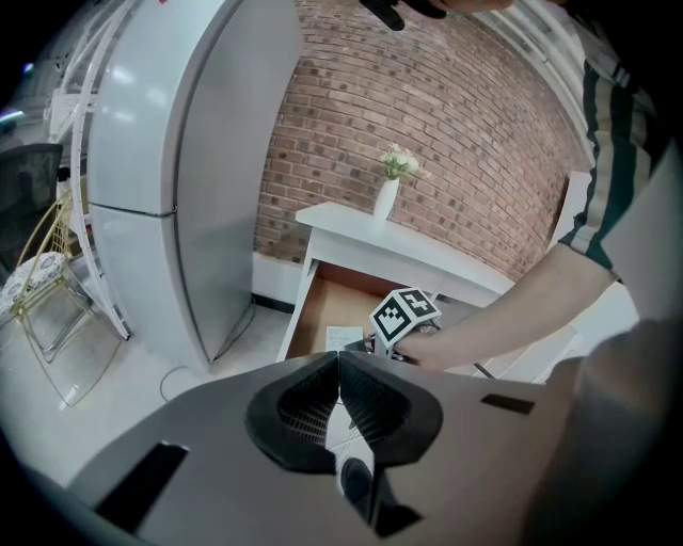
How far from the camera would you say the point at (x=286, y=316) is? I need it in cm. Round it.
Roughly 104 centimeters from the viewpoint.

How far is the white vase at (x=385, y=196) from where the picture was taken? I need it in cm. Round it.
It's about 67 centimeters away.

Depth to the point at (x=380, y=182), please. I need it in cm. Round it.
The depth is 73 centimeters.

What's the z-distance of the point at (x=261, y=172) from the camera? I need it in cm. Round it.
65 centimeters from the camera.

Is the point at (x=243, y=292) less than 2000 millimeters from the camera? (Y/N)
Y

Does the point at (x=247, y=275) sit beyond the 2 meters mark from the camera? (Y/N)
N

